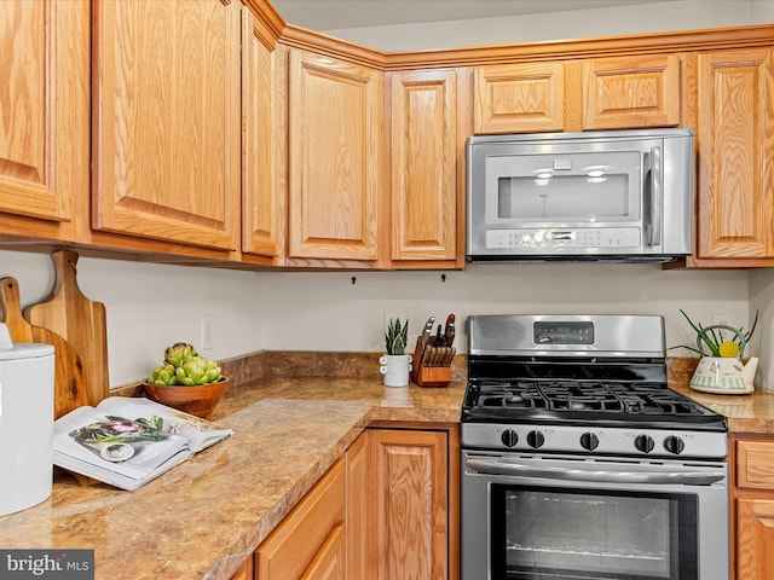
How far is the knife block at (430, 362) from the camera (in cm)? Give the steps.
Opposite edges: (420, 336), (421, 387)
Physical span ~ 19.7 cm
Span in the image = sqrt((421 - 420)**2 + (387 - 336)**2) = 51 px
Focal length ~ 550 px
Distance from the camera = focal length * physical span / span in the image = 550 * 19.7 / 51 = 212.5 cm
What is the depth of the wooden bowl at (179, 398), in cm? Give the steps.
Opposite edges: (143, 391), (228, 384)
Physical span ~ 22.8 cm
Span in the image = sqrt((228 - 143)**2 + (391 - 384)**2) = 85 px
Distance from the camera = focal length * physical span / span in the image = 550 * 22.8 / 85 = 147.5 cm
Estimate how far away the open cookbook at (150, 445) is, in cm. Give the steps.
Opposite edges: (52, 456), (232, 431)
Physical span ~ 37.3 cm
Span in the image = sqrt((232 - 52)**2 + (456 - 431)**2) = 182 px
Distance from the camera = focal length * physical span / span in the image = 550 * 37.3 / 182 = 112.7 cm
